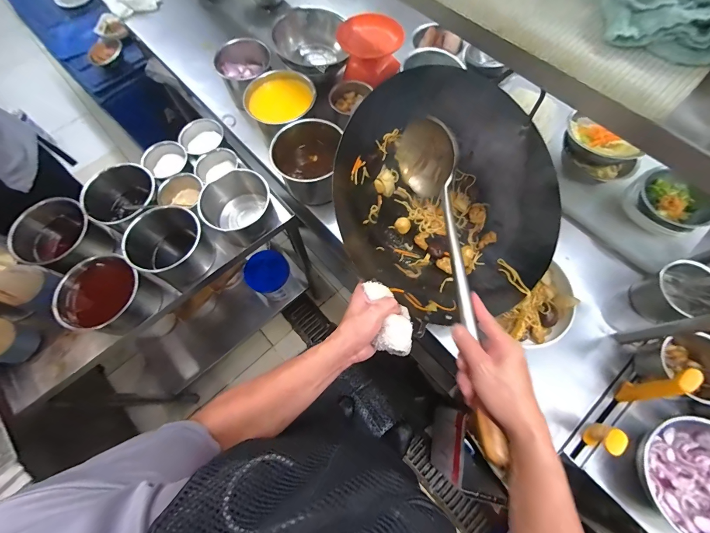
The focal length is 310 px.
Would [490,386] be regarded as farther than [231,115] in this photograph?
No

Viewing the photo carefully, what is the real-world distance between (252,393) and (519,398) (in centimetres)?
32.9

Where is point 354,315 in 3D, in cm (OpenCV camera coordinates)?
(-0.1, 7.1, 45.2)

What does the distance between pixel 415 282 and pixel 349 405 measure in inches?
38.00

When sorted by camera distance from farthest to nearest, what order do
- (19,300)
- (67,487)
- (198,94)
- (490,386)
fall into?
(198,94)
(19,300)
(490,386)
(67,487)

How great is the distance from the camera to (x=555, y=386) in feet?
2.232

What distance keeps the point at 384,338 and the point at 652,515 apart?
615 millimetres

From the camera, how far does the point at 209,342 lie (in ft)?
4.596

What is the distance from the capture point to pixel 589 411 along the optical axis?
2.058 feet

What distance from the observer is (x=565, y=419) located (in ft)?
2.026

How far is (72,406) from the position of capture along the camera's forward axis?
1000mm

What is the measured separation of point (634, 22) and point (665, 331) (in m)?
0.514

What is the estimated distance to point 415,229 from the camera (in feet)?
2.138

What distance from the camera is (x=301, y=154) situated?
825 millimetres

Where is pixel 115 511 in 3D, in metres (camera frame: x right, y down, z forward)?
(-0.160, 0.163, 0.209)

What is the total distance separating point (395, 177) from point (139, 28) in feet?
3.897

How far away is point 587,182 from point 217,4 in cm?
136.1

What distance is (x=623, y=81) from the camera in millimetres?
374

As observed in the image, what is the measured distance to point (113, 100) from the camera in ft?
5.152

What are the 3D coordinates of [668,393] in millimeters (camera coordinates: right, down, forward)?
(544, 220, 545)

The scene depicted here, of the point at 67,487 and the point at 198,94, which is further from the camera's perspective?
the point at 198,94

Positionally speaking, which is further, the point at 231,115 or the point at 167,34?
the point at 167,34

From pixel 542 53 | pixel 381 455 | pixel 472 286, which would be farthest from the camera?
pixel 381 455
